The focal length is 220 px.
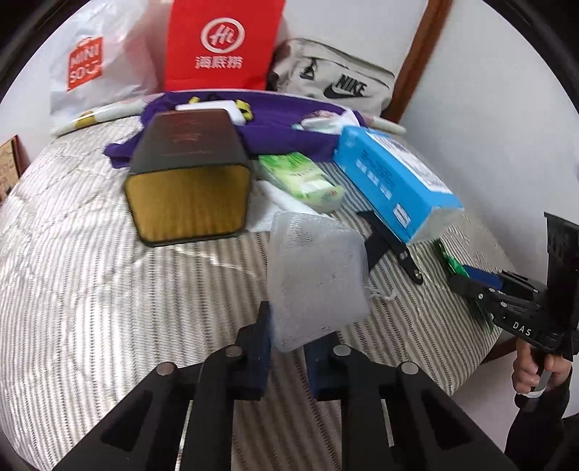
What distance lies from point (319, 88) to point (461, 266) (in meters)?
0.465

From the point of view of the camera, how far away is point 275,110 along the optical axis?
36.3cm

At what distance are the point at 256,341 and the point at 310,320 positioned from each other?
26mm

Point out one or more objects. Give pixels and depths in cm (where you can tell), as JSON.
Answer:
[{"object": "big blue tissue pack", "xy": [394, 181], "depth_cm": 19.3}, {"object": "black bracket", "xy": [390, 246], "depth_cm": 19.8}, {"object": "white mesh pouch", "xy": [317, 275]}, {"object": "green tissue pack", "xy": [304, 179], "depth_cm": 18.9}]

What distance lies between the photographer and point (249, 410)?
9.8 cm

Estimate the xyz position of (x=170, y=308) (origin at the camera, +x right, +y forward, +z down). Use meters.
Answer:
(-0.072, 0.122, 0.035)

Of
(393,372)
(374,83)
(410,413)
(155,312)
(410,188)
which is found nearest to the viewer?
(410,413)

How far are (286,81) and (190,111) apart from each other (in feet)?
1.220

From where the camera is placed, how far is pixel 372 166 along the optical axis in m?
0.217

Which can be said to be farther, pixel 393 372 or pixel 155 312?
pixel 155 312

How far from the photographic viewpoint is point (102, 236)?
137 millimetres

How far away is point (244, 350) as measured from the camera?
0.259ft

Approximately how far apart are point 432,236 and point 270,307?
212 millimetres

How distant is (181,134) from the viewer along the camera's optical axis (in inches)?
5.12

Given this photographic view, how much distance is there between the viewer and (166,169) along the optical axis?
0.104 m

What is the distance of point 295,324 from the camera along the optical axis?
0.315 ft

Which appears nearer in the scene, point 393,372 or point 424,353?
point 393,372

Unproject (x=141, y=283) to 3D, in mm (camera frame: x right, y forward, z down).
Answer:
(-97, 126, 20)
